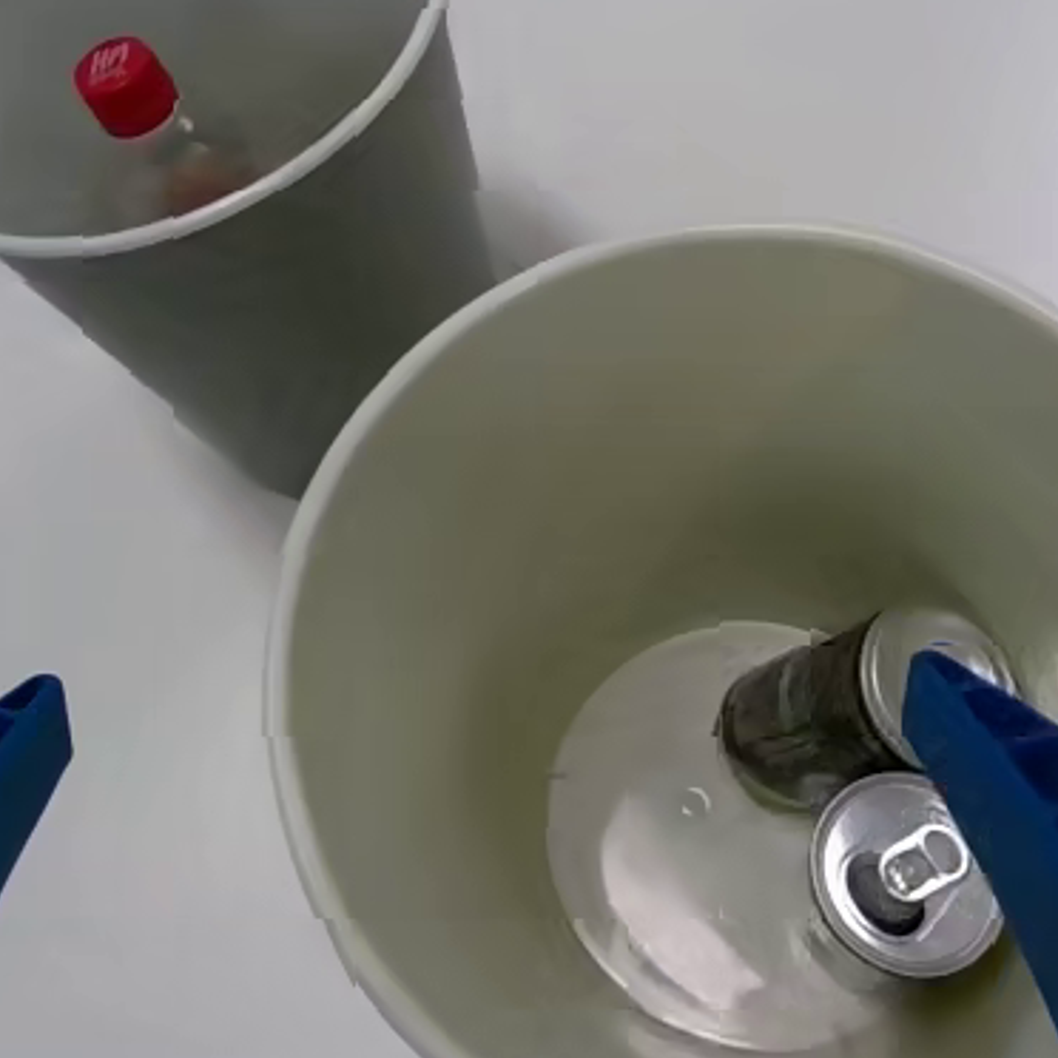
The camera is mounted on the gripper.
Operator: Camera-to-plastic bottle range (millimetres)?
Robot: 427 millimeters
